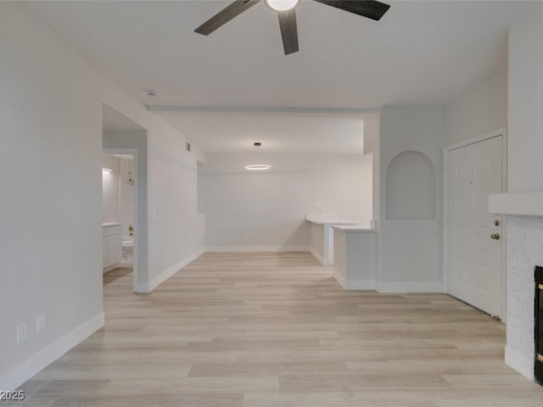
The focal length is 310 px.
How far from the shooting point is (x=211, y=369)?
2293 mm

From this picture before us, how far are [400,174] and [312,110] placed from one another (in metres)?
1.58

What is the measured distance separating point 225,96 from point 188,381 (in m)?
3.05

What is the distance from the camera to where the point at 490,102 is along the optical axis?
3256 millimetres

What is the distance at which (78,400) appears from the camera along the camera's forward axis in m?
1.94

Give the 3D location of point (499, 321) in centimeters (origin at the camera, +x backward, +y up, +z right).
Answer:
(-317, -124, 239)

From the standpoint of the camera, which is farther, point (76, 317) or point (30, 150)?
point (76, 317)

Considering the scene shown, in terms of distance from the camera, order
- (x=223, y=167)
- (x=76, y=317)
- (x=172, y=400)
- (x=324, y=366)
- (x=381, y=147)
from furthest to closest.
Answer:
(x=223, y=167)
(x=381, y=147)
(x=76, y=317)
(x=324, y=366)
(x=172, y=400)

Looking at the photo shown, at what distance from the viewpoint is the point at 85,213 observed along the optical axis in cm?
288

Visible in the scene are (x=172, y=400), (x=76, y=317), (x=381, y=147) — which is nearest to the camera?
(x=172, y=400)

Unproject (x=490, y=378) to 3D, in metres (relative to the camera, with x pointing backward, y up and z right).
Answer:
(-2.14, -1.24, 1.56)

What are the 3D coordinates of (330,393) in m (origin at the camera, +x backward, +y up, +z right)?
(-1.99, -1.24, 0.39)

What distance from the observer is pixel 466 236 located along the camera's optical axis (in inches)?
149

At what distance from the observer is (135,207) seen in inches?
171

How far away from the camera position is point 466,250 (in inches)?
149

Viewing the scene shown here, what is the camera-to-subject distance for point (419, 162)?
14.4 feet

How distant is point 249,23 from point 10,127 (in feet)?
5.86

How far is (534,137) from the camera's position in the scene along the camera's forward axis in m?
2.09

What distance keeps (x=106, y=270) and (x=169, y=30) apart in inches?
189

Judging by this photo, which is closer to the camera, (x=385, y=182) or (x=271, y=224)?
(x=385, y=182)

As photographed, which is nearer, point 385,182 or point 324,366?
point 324,366

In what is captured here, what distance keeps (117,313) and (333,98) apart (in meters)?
3.63

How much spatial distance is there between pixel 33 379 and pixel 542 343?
11.6ft
